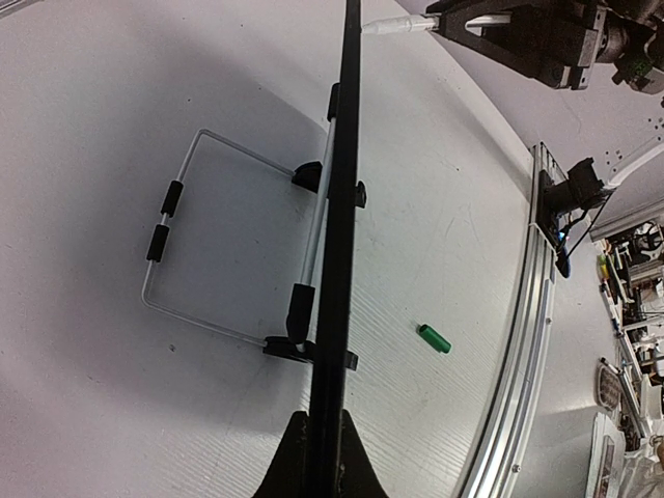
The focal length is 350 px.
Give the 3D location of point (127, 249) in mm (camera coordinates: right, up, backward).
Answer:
(-141, -5, -228)

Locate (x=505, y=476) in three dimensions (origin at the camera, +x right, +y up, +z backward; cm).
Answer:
(22.4, -28.7, -32.8)

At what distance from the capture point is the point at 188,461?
198 millimetres

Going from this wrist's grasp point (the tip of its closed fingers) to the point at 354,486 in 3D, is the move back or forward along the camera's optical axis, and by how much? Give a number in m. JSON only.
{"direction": "back", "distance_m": 0.036}

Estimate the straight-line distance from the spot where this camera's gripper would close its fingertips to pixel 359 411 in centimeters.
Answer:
21.0

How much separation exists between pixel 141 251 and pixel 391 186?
0.904 feet

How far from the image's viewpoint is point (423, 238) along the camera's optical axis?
0.396 metres

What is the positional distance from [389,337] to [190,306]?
0.184m

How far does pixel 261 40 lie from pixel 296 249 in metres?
0.264

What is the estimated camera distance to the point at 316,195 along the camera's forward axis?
1.097ft

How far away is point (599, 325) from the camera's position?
65.0cm

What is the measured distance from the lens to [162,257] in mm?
241

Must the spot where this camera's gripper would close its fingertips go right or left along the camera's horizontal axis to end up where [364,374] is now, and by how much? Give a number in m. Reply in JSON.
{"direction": "right", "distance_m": 0.036}

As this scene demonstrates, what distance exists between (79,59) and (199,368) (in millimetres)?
298

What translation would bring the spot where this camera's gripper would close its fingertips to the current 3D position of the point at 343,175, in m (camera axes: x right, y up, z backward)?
(0.004, 0.067, 0.014)

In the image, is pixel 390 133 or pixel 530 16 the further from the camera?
pixel 390 133

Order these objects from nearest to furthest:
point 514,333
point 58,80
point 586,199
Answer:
point 58,80 → point 514,333 → point 586,199

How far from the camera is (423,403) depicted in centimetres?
31.8

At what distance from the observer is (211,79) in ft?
1.040

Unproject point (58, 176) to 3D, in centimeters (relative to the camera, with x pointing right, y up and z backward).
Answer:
(-20.1, 5.0, -21.4)

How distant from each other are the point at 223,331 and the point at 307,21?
431 mm

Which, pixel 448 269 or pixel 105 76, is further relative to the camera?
pixel 448 269

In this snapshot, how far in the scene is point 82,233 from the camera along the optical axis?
0.699 ft

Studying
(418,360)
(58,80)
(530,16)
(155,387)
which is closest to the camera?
(530,16)

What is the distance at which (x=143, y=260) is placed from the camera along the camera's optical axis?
0.232 metres

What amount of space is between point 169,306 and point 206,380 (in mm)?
58

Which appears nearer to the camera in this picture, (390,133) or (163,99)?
(163,99)
